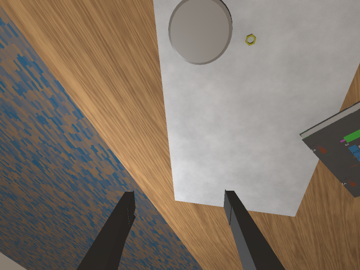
The straight-line distance between the can near (200, 30) and the nut near (253, 41) is 7.9 centimetres.
Looking at the can near (200, 30) and the spot at pixel (136, 19), what sits nearer the lens is the can near (200, 30).
distance from the spot at pixel (117, 23) to the spot at pixel (231, 63) is roughly 18.6 centimetres
The spot at pixel (267, 31) appears at a camera distance of 28.6 centimetres.
